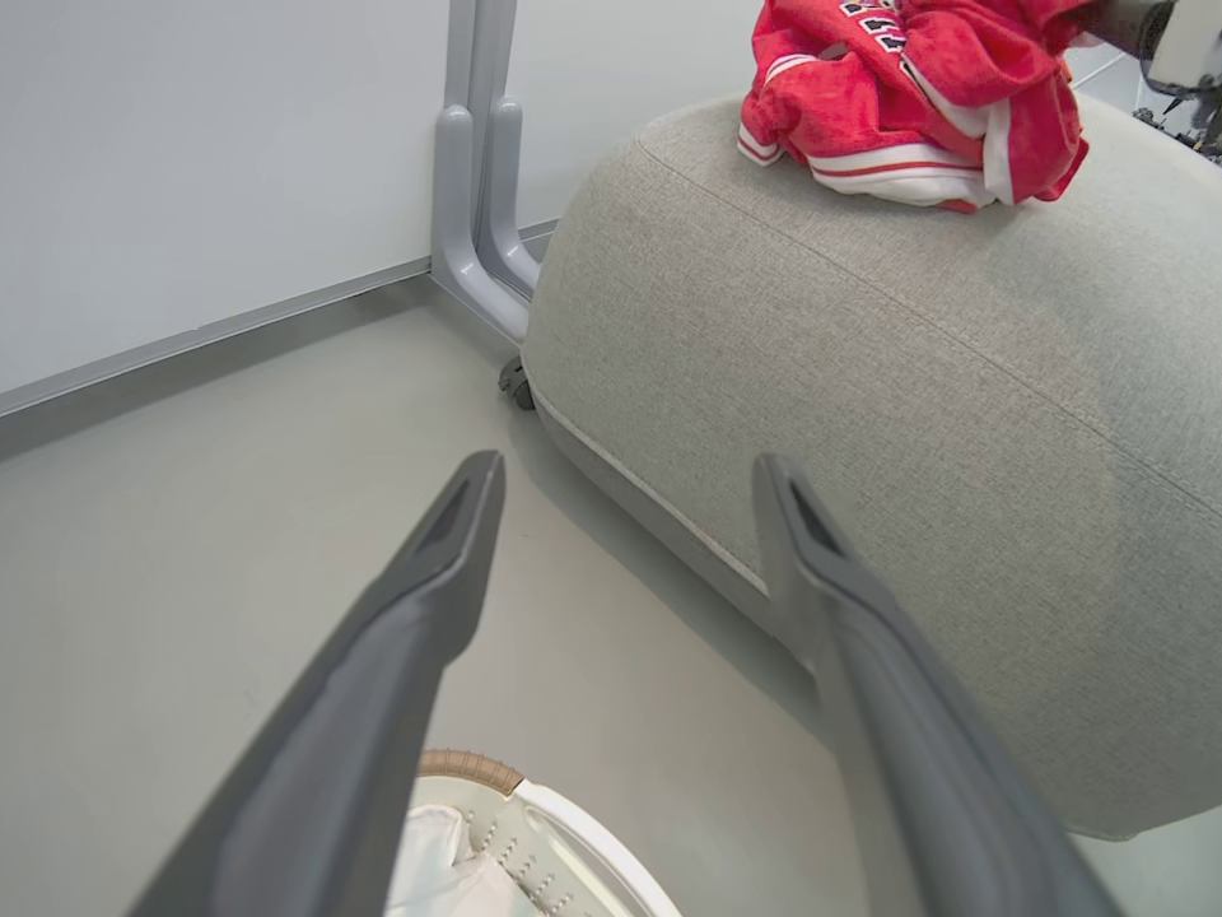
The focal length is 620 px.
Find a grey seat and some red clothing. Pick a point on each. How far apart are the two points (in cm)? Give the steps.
Grey seat: at (940, 447), depth ≈ 33.3 cm
Red clothing: at (903, 101), depth ≈ 34.4 cm
Offset in the image plane ≈ 19.5 cm
Depth offset = 34.4 - 33.3 = 1.1 cm
Distance = sqrt(offset in the image plane^2 + depth offset^2) = sqrt(19.5^2 + 1.1^2) = 19.5 cm
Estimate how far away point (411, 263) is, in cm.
67.5
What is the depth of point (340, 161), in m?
0.540
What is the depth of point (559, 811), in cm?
27.7
